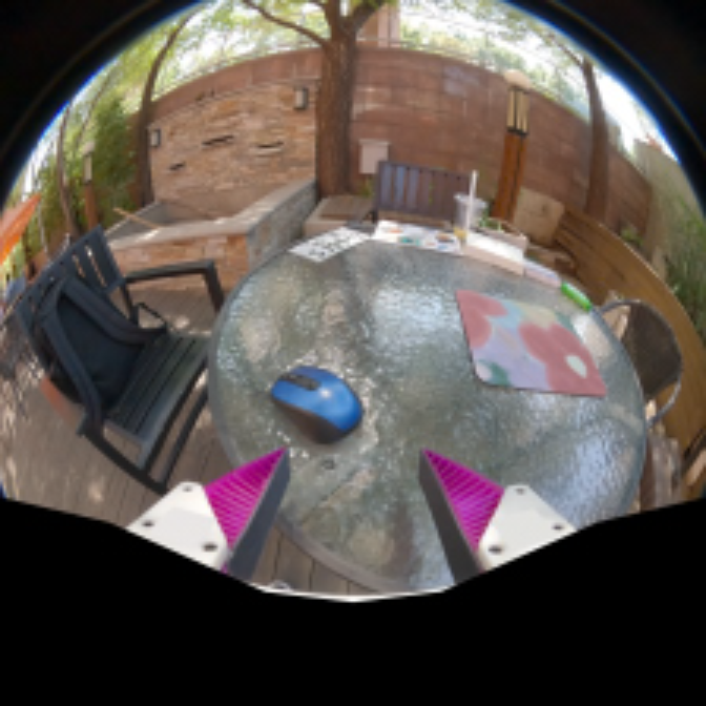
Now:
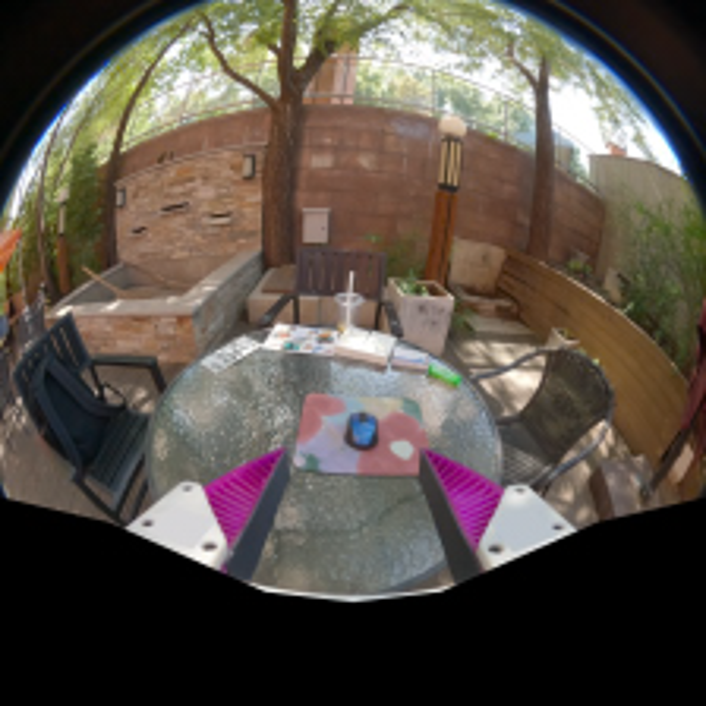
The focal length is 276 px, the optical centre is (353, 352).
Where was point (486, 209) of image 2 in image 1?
[546, 163]
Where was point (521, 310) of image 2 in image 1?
[578, 267]
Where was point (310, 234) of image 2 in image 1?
[367, 166]
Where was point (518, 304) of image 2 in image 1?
[575, 260]
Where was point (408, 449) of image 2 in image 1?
[581, 365]
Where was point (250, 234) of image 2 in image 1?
[303, 163]
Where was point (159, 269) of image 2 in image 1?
[200, 202]
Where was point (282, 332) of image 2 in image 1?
[390, 228]
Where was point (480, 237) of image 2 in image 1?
[540, 189]
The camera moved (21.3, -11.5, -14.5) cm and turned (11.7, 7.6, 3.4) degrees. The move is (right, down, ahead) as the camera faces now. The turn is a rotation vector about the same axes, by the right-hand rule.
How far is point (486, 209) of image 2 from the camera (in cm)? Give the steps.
Same point in image 1: (546, 163)
Lens distortion: too large to triangulate
Depth ≈ 313.0 cm
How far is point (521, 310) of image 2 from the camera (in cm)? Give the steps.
Same point in image 1: (578, 267)
Lens distortion: too large to triangulate
Depth ≈ 304.5 cm
